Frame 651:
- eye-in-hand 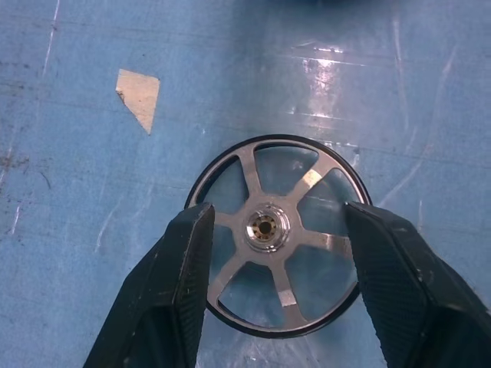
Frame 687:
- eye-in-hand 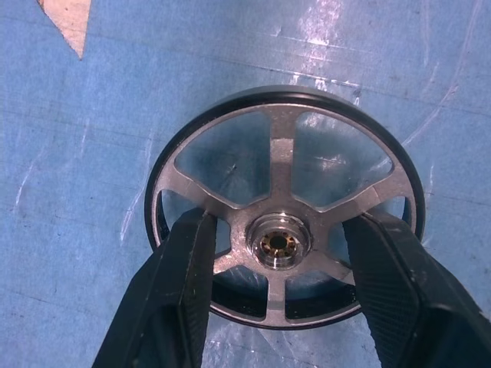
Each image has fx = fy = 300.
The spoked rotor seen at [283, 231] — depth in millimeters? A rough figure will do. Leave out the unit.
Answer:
94
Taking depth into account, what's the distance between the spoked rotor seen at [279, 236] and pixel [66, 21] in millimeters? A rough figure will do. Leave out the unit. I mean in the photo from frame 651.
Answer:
170
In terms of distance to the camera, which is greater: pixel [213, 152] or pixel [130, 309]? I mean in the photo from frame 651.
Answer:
pixel [213, 152]
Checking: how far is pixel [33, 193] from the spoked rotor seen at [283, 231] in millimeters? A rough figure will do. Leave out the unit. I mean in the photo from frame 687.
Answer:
109
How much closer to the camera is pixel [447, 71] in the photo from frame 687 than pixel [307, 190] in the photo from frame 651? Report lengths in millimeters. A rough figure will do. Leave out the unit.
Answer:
27
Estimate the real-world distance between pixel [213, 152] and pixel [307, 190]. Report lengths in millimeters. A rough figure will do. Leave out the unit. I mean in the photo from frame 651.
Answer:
52
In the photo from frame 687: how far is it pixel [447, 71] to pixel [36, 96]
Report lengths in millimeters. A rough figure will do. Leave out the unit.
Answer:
159
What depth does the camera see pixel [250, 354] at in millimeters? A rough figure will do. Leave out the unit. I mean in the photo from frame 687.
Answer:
128
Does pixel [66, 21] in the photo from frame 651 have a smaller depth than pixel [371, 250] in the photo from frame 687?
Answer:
no
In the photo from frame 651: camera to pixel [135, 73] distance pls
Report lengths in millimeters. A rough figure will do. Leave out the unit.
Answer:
161
